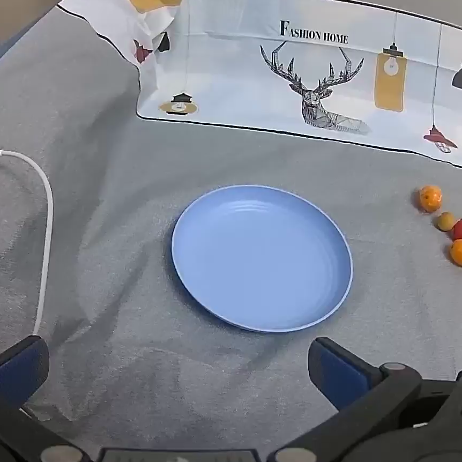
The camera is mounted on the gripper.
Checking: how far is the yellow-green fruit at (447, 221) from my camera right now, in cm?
around 46.5 centimetres
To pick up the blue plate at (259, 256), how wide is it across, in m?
around 0.201 metres
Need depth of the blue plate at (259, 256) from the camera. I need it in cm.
around 43.7 centimetres
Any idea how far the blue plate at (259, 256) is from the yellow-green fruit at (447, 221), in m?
around 0.288 metres
